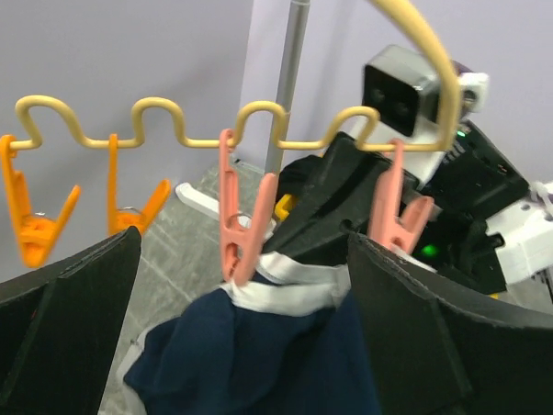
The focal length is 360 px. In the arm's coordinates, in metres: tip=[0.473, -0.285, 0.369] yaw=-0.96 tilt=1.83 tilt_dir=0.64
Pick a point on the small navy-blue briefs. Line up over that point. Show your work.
Small navy-blue briefs: at (259, 355)
Spot straight below the gripper: (233, 312)
Offset right in the image ≈ 0.016 m
Offset up in the image ≈ -0.009 m
Image right, in the arm's axes = (cos(yaw), sin(yaw)) = (cos(-0.96), sin(-0.96)) = (0.574, -0.819)
Image up, in the arm's axes = (-sin(yaw), cos(yaw)) = (0.819, 0.574)
Move = offset right × image right + offset up × image up = 0.016 × (0.574, -0.819) + (-0.009) × (0.819, 0.574) = (0.002, -0.018) m
Goal = tip + move = (0.473, -0.285) + (0.002, -0.018) = (0.475, -0.303) m
Distance to move = √(0.002² + (-0.018)²) = 0.018 m
Lined up to begin with (within 0.02 m)? 0.018 < 0.02, so yes
